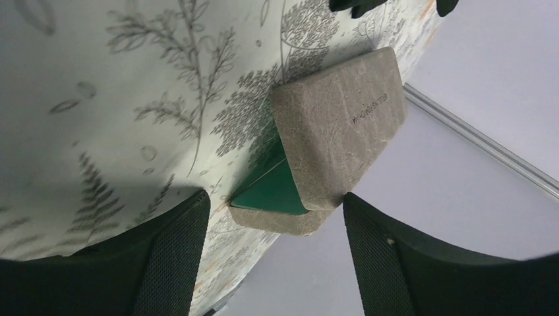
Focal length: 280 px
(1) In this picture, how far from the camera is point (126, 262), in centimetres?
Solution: Close to 6.9 centimetres.
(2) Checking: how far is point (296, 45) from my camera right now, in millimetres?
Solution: The camera is 124 millimetres from point (296, 45).
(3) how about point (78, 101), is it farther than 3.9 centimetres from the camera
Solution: Yes.
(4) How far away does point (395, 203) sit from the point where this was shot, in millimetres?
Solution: Roughly 782 millimetres.
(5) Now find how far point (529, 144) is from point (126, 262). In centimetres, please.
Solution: Somewhere around 87.6 centimetres.
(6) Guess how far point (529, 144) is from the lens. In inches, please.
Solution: Close to 26.4 inches.
